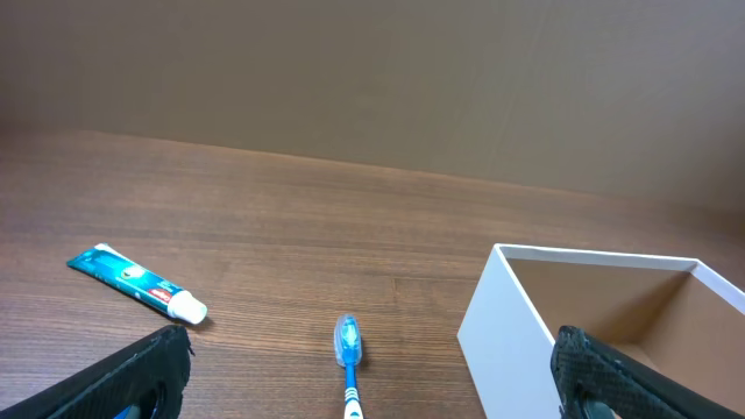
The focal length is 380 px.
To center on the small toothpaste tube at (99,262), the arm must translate left.
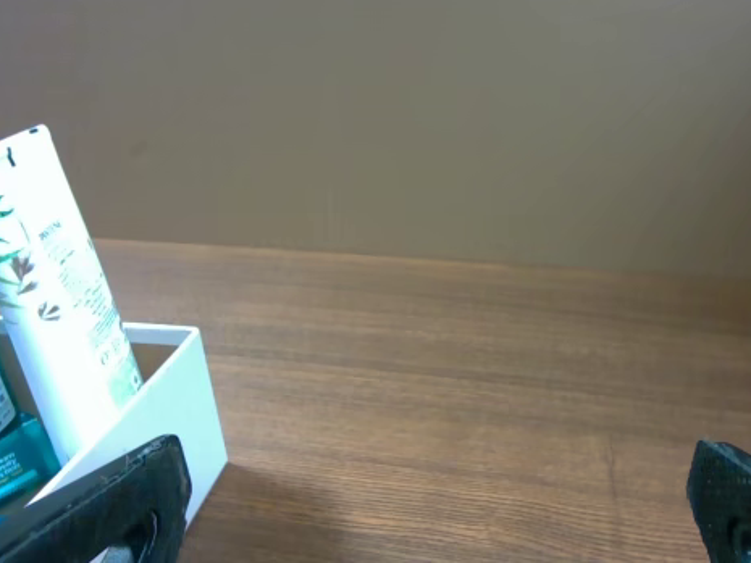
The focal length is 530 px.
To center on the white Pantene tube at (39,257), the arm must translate left.
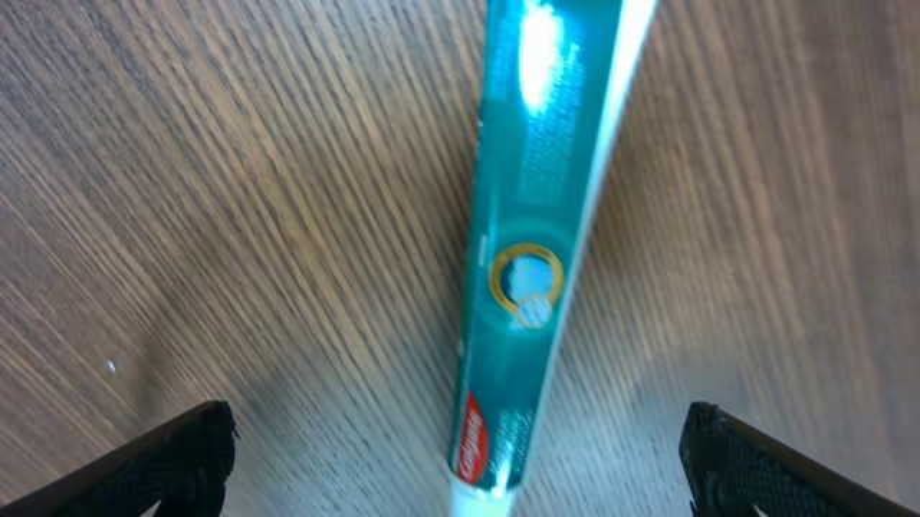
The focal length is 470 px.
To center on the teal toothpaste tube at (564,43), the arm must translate right.
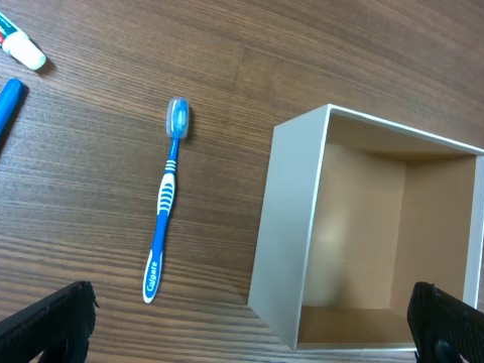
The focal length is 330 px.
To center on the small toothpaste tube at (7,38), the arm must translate left.
